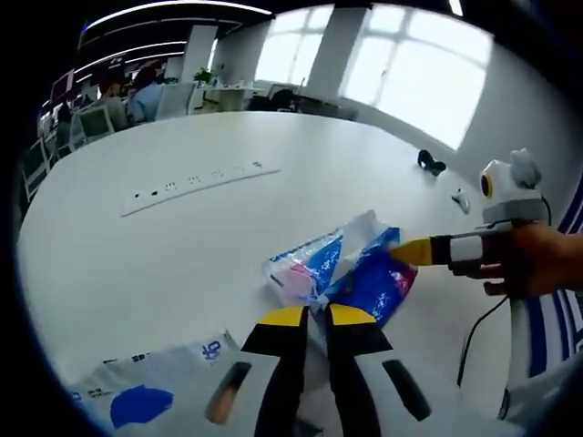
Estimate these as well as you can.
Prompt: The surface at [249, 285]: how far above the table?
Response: 0.000 metres

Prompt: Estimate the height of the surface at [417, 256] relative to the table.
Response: 0.062 metres

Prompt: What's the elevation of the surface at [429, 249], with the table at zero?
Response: 0.075 metres

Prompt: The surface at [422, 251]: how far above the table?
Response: 0.068 metres

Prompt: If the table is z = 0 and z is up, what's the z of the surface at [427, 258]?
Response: 0.067 metres

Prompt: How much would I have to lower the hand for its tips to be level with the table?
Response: 0.047 metres

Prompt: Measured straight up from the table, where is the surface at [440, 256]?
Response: 0.078 metres

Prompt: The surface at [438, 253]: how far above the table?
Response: 0.078 metres

